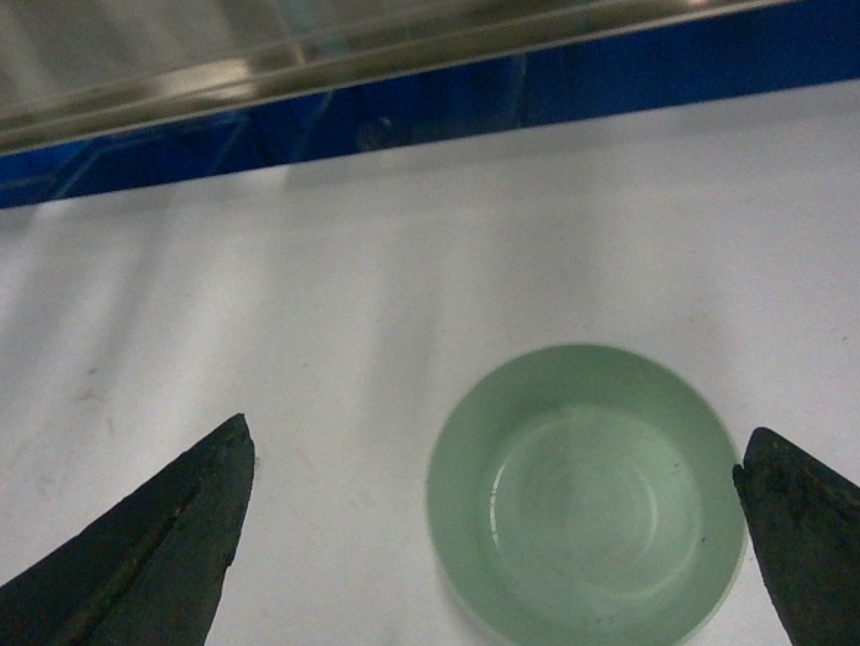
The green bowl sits 170 mm from the gripper's fingertips.
